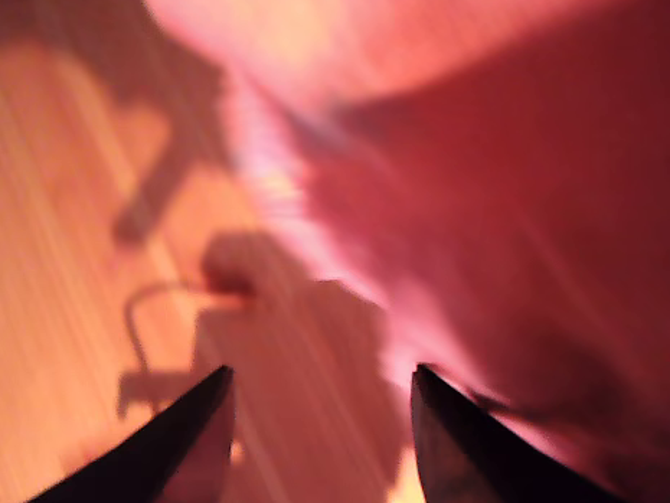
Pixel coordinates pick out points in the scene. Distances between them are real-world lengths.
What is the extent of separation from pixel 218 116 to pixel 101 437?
7.50 inches

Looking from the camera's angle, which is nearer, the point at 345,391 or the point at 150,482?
the point at 150,482

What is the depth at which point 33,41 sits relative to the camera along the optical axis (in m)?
0.414

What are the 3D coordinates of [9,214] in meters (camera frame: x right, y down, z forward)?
(-0.188, -0.022, 0.373)

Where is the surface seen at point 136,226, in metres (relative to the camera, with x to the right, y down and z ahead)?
(-0.112, -0.014, 0.366)

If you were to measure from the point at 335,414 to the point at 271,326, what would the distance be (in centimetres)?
5.6

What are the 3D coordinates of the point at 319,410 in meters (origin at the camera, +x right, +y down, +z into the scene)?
(-0.008, 0.079, 0.327)

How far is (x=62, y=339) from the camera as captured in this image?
346mm

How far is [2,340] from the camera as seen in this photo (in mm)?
348

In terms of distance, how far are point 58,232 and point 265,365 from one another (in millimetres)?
143

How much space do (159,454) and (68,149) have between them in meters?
0.334

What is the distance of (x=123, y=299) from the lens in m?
0.352

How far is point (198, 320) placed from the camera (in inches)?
13.61

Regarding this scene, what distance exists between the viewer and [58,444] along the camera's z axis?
0.328 m

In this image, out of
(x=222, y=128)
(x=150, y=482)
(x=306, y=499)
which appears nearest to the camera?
(x=150, y=482)

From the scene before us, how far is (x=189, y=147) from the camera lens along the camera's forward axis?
0.381 m

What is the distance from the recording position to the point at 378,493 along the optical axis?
0.313 metres

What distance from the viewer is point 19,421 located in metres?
0.333

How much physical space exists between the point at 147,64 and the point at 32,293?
15.5 centimetres

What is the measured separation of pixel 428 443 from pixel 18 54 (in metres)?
0.400

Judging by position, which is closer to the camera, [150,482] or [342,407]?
[150,482]

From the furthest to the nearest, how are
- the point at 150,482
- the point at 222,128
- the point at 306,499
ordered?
the point at 222,128 → the point at 306,499 → the point at 150,482
